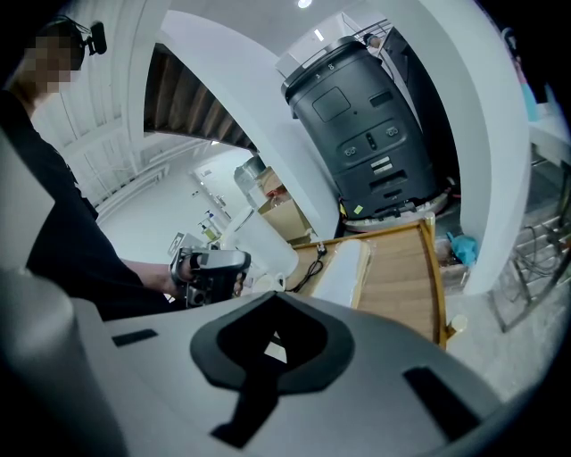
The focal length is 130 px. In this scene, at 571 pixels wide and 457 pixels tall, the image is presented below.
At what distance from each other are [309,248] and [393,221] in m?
0.580

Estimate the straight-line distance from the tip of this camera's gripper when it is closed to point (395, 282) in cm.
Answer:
27.4

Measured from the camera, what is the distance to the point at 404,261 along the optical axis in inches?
9.24

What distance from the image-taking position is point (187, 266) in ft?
0.676

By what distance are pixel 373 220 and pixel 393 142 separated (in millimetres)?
461

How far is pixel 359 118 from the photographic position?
49.2 cm

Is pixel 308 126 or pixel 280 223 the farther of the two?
pixel 280 223

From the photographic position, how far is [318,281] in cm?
37.0

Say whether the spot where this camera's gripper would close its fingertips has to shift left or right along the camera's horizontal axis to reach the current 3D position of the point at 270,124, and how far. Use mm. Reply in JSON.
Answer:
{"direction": "left", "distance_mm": 65}

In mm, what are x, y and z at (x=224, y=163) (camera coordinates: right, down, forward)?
(-1387, -1513, 2905)

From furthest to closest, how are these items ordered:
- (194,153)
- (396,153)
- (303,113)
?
(194,153)
(303,113)
(396,153)

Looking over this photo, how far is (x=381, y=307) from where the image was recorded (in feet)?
0.676

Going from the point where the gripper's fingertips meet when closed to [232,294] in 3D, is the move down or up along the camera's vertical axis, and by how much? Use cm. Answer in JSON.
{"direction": "down", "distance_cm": 6.4}

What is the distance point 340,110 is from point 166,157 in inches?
108.61

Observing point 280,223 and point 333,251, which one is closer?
point 333,251

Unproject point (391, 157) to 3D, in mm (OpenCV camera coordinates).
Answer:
(548, -352, 528)

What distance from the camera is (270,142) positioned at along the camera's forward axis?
2.194 ft

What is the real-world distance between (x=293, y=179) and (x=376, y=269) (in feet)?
2.026

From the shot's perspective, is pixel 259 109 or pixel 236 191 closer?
pixel 259 109

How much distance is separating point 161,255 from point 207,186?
1.615 meters

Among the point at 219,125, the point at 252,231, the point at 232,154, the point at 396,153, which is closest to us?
the point at 252,231

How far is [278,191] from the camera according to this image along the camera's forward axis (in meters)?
1.308

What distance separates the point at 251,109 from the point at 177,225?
239.2 centimetres

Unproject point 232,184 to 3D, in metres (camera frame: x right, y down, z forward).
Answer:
(-1.175, -1.005, 2.978)

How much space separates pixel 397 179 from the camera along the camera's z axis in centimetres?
58.1

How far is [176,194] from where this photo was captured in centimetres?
216.3

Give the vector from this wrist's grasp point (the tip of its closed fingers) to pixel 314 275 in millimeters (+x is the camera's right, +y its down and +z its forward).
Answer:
(105, 96, 290)
